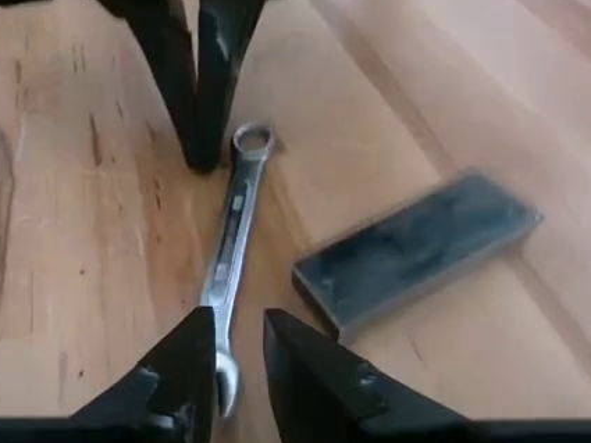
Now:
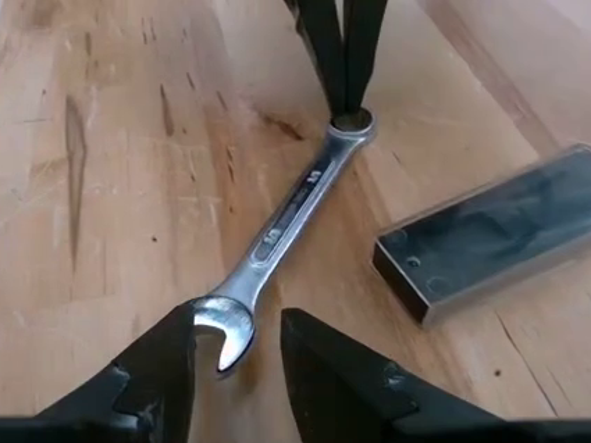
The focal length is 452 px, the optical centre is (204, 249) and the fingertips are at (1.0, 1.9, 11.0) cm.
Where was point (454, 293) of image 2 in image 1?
[364, 313]
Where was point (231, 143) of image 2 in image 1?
[158, 172]
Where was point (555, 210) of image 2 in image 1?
[454, 230]
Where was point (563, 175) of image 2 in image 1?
[460, 197]
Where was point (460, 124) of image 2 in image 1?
[373, 148]
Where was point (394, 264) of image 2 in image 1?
[308, 289]
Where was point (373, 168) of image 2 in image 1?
[292, 193]
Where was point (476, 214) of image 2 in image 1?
[383, 237]
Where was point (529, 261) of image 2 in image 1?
[431, 279]
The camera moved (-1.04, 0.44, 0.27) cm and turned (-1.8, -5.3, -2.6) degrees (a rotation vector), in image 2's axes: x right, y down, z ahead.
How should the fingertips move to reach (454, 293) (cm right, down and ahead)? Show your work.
Same point in image 1: (364, 313)
Lens distortion: small
Corrected for the turn = (364, 313) rotated by (1.8, 5.3, 2.6) degrees = (409, 309)
Disparity in x = 409 - 454 = -45 px
Pixels from centre = 409 - 204 = 205 px
Depth = (focal length * move right - pixels from centre * move ahead) / disparity = (452 * (-1.04) - 205 * 0.27) / (-45) = (-470.08 - 55.35) / (-45) = -525.43 / (-45) = 11.7 cm
Right of the camera = (x - centre x) * depth / focal length = (454 - 204) * 11.7 / 452 = 6.5 cm
Down from the camera = (y - centre y) * depth / focal length = (293 - 249) * 11.7 / 452 = 1.1 cm
From the fingertips = (right, down, depth) - fingertips = (6.5, 1.1, 11.7) - (1.0, 1.9, 11.0) = (5.5, -0.8, 0.7) cm
Would closing now pinch that exact spot? no
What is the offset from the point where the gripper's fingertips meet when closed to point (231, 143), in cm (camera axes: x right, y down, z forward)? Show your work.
Same point in image 1: (158, 172)
Lens distortion: small
Corrected for the turn = (158, 172) rotated by (1.8, 5.3, 2.6) degrees = (204, 157)
Disparity in x = 204 - 231 = -27 px
Pixels from centre = 204 - 204 = 0 px
Depth = (focal length * move right - pixels from centre * move ahead) / disparity = (452 * (-1.04) - 0 * 0.27) / (-27) = (-470.08 - 0) / (-27) = -470.08 / (-27) = 17.4 cm
Right of the camera = (x - centre x) * depth / focal length = (231 - 204) * 17.4 / 452 = 1.0 cm
Down from the camera = (y - centre y) * depth / focal length = (143 - 249) * 17.4 / 452 = -4.1 cm
From the fingertips = (right, down, depth) - fingertips = (1.0, -4.1, 17.4) - (1.0, 1.9, 11.0) = (0.0, -6.0, 6.4) cm
Would closing now pinch that exact spot? no
